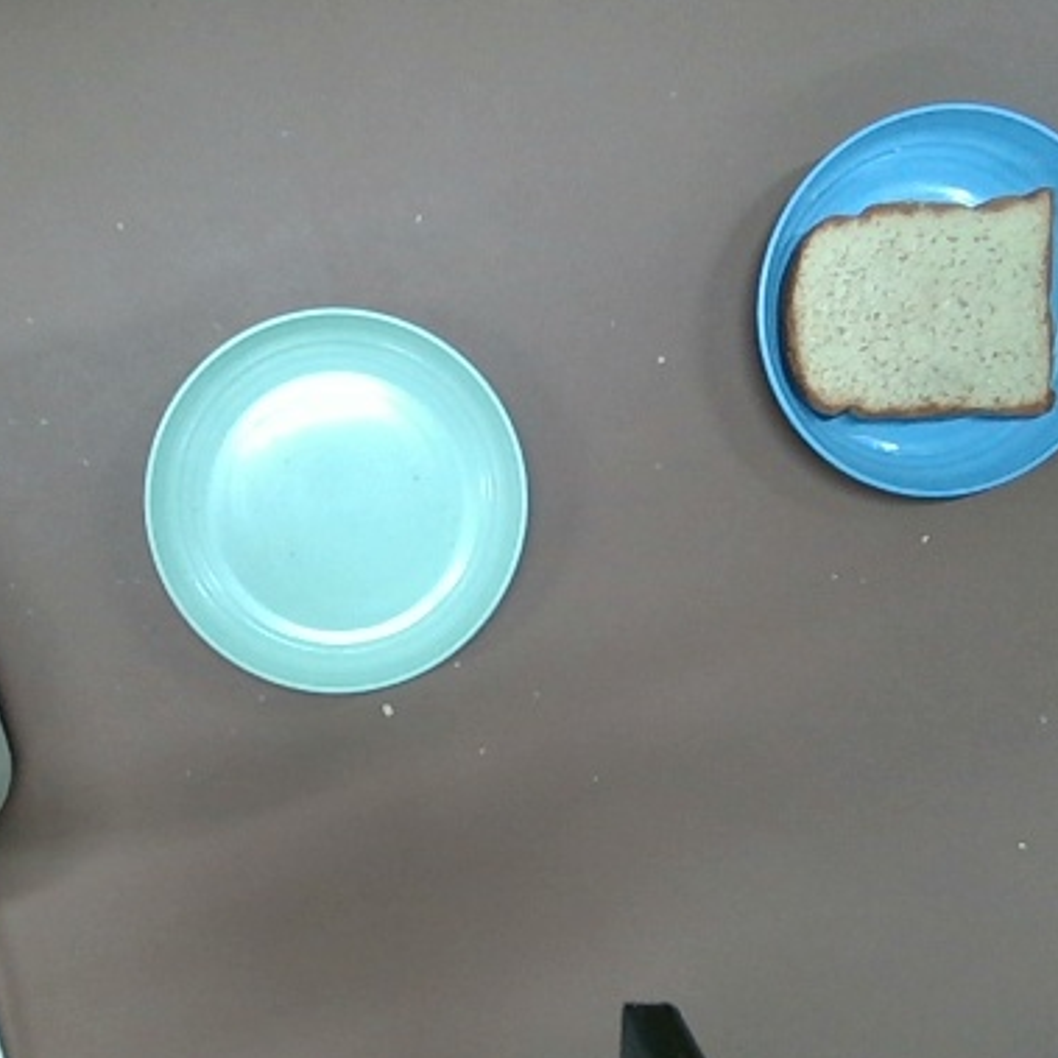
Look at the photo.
1. If this image were displayed mirrored, would the blue plate at 944,152 show up on the left or right half?
Left.
2. Scanning this image left to right, as in English, would you reach the blue plate at 944,152 after or before the centre?
After.
